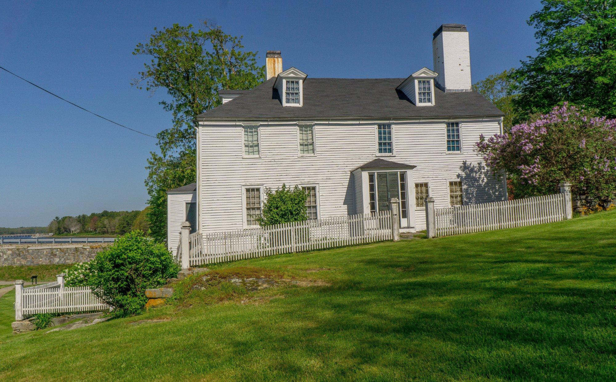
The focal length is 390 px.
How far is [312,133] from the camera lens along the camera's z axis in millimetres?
20531

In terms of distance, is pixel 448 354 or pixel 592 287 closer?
pixel 448 354

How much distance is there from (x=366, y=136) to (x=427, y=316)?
15907 millimetres

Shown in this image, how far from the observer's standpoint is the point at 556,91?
82.3 ft

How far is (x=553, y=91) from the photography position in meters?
25.1

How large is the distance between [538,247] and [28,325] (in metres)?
18.8

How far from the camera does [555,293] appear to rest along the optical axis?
19.7 feet

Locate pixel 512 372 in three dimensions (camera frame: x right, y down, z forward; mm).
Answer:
(1961, 1739, 3770)

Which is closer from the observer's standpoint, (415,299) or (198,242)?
(415,299)

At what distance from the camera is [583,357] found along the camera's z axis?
3.88 metres

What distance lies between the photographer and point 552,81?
2452 centimetres

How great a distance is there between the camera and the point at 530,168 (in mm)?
17656

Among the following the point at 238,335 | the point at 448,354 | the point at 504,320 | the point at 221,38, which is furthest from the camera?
the point at 221,38

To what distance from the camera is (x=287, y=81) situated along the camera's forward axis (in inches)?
835

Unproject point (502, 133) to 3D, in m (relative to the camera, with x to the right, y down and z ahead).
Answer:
(10.40, -3.05, 21.02)

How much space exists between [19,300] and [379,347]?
678 inches

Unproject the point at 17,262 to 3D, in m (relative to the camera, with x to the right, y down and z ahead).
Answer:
(-29.48, 7.26, 39.88)

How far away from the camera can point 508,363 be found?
3.95 metres

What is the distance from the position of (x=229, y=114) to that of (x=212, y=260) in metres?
7.90

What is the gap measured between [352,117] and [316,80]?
4.85 meters

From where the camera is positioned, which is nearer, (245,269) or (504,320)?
(504,320)

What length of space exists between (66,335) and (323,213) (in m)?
13.3

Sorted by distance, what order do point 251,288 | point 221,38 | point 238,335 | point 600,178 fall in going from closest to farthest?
point 238,335
point 251,288
point 600,178
point 221,38
